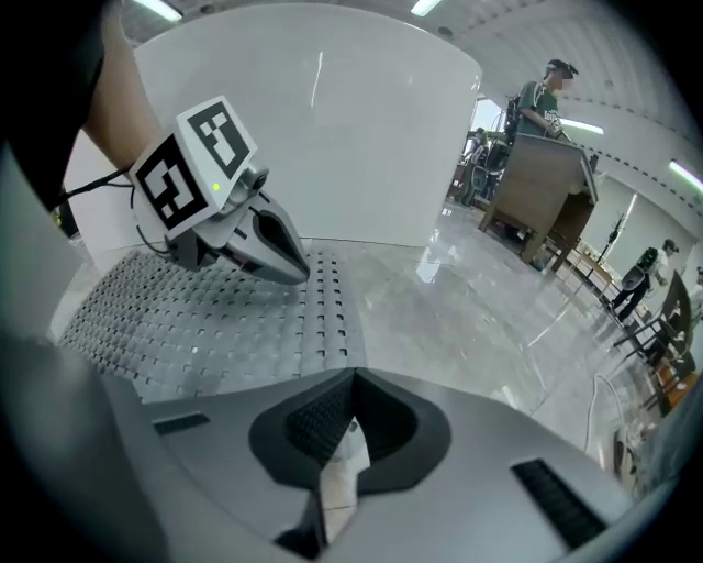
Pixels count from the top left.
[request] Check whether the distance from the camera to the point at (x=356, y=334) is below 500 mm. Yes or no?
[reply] Yes
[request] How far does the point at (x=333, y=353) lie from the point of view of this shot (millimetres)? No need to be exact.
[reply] Approximately 198 mm
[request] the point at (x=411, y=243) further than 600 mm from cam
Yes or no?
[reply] No
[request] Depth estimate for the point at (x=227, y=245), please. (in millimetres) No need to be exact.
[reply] Approximately 118 mm
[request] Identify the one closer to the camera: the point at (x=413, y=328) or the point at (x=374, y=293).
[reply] The point at (x=413, y=328)
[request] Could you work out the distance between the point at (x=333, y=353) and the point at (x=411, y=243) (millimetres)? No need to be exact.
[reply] Approximately 407 mm
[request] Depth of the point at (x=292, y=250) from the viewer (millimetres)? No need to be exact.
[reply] Approximately 192 mm
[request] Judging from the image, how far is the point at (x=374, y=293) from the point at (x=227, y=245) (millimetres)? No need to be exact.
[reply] Approximately 234 mm
